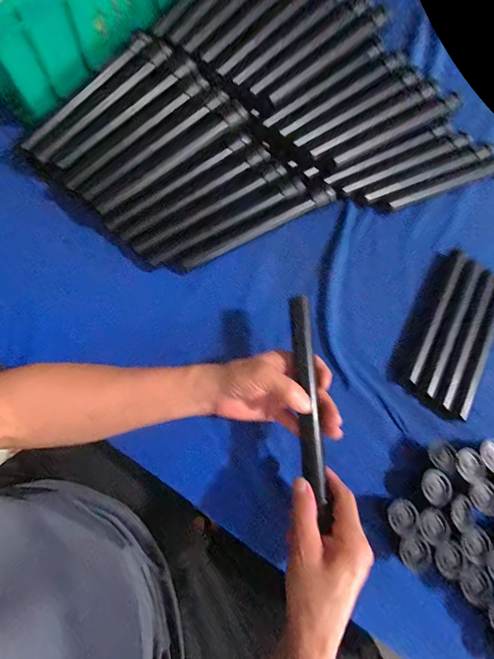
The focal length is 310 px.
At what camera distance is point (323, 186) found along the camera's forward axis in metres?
0.465

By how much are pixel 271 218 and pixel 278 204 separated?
24mm

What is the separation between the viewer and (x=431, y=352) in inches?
16.47

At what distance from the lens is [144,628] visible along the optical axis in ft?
1.092

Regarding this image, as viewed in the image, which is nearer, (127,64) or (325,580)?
(325,580)

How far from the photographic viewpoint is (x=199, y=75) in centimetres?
44.7

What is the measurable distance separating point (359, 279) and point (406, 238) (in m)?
0.105

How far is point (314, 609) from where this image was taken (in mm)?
256

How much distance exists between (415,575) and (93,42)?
79.5 cm

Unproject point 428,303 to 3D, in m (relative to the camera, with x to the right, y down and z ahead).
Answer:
(0.256, -0.036, 0.443)

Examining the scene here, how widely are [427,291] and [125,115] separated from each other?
487 millimetres

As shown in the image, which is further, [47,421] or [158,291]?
[158,291]

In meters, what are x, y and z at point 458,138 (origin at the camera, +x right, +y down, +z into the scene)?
(0.343, -0.309, 0.508)

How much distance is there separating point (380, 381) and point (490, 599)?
0.249 m

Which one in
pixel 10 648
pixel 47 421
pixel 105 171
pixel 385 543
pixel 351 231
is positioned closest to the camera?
pixel 10 648

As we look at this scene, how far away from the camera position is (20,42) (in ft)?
1.230

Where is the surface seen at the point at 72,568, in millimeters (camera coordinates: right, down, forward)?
(-162, 221, 290)

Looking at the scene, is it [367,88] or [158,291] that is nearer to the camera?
[158,291]

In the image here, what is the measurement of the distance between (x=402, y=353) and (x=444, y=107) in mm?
400

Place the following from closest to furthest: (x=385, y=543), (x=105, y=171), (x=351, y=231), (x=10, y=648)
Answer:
(x=10, y=648), (x=385, y=543), (x=105, y=171), (x=351, y=231)

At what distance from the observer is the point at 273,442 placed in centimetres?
38.7

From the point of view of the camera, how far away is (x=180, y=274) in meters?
0.430

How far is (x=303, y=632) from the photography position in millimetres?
255
